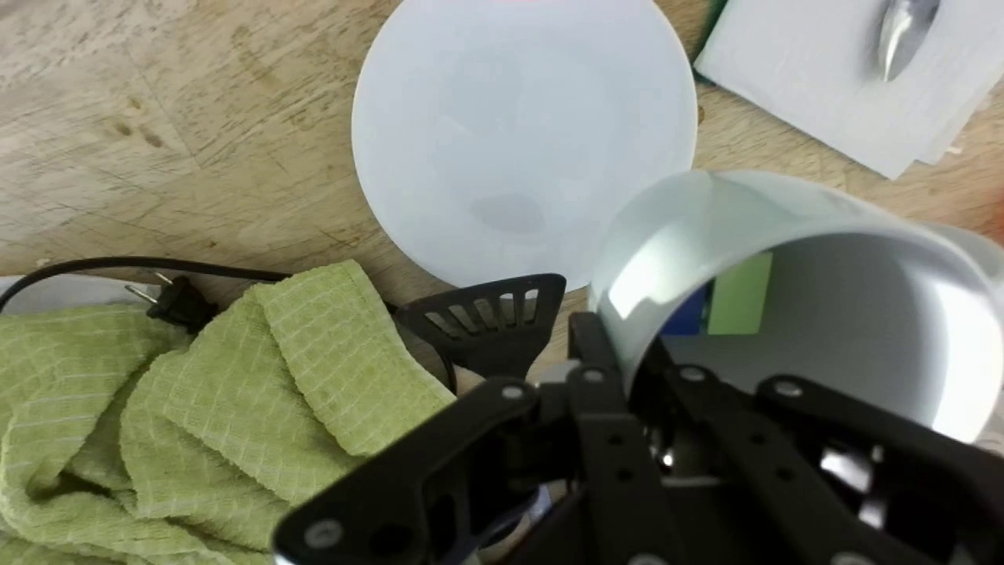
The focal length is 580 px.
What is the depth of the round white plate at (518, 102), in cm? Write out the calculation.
Real size ≈ 17.1 cm
Edge pixels: (351, 145), (695, 145)
Size in pixels = 695 − 351 = 344 px
Distance from the camera = focal length × real size ÷ size in pixels = 580 × 17.1 ÷ 344 = 28.8 cm
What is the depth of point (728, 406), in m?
0.112
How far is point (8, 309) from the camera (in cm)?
30.7
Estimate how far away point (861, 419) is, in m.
0.109
